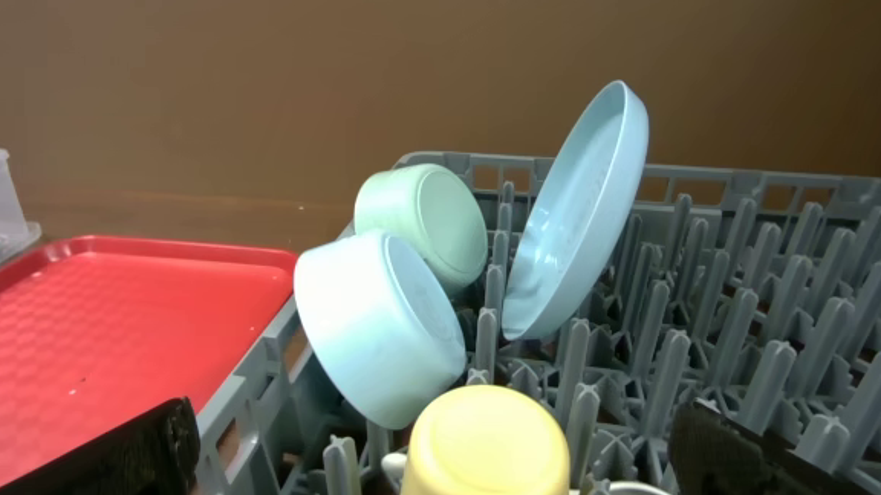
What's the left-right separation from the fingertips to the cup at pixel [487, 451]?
Right by 1.8cm.
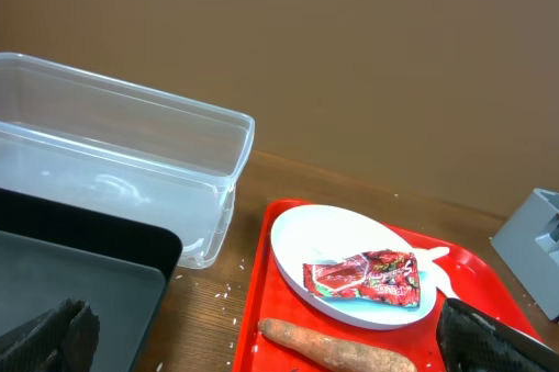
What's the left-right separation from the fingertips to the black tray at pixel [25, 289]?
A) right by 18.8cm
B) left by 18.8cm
B
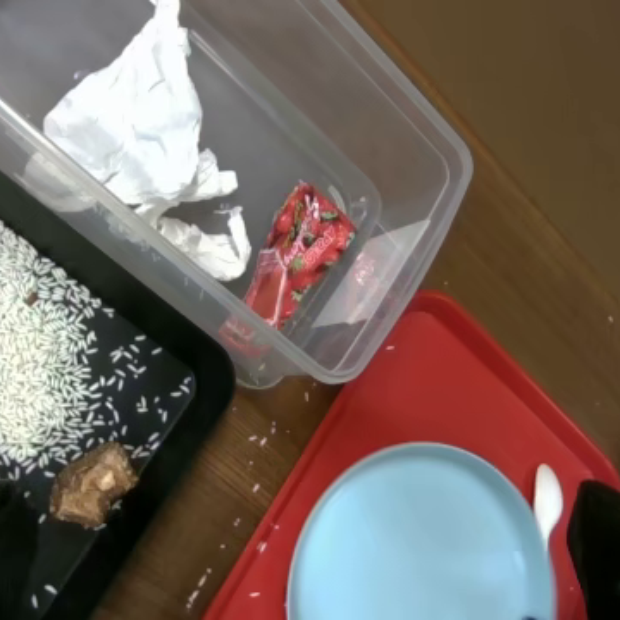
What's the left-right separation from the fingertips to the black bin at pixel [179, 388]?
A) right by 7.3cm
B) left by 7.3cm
B
